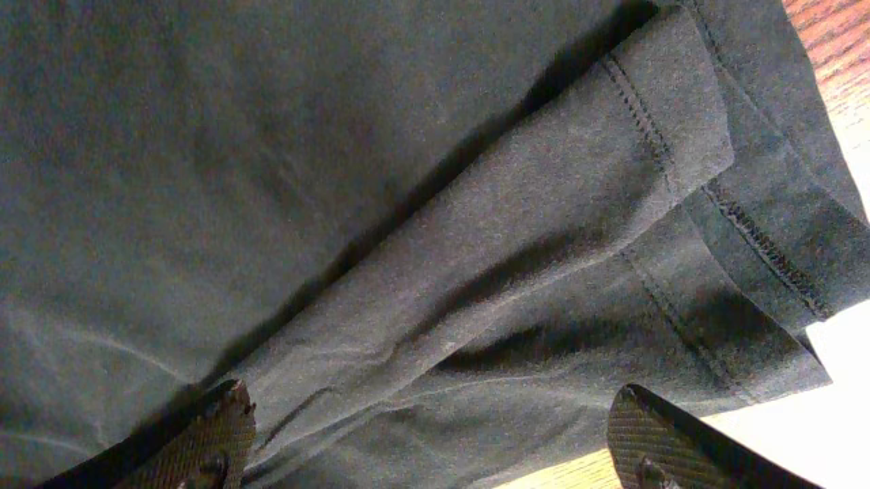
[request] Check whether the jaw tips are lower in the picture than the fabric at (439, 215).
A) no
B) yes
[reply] B
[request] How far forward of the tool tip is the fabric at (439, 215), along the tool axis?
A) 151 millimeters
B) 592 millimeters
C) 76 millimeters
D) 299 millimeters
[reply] C
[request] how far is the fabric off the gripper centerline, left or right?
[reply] right 3 millimeters
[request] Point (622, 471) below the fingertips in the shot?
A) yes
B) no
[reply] A
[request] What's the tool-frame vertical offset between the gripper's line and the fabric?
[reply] up 14 millimeters
